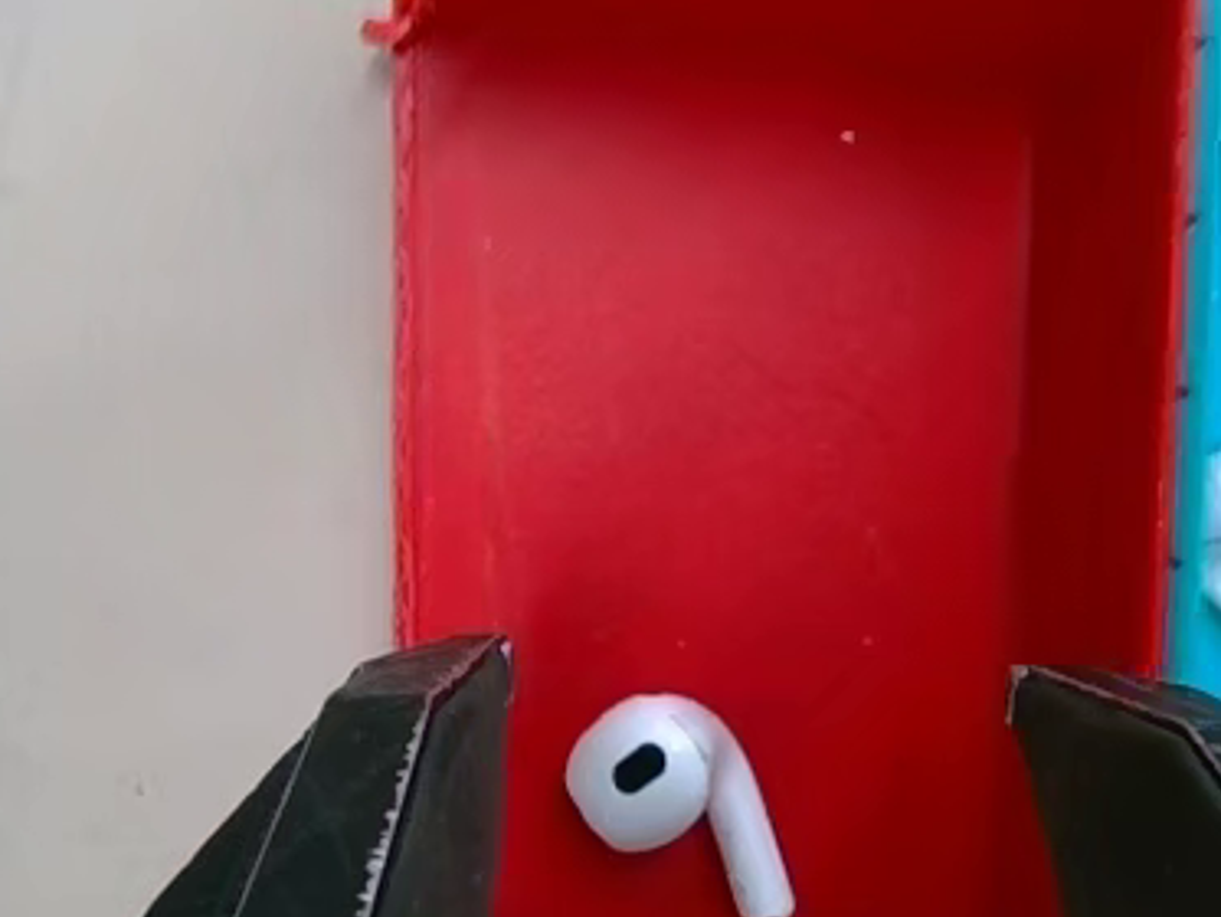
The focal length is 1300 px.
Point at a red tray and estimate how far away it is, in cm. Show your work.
Pixel: (797, 201)
Endpoints: (401, 579), (1160, 610)
Span in pixels = sqrt((1160 - 401)**2 + (610 - 579)**2) = 760 px
Actual span ~ 8.0 cm
Depth = focal length * actual span / span in pixels = 1300 * 8.0 / 760 = 13.7 cm
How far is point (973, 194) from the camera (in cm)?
14.9
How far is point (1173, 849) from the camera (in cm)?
7.8
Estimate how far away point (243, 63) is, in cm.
13.8
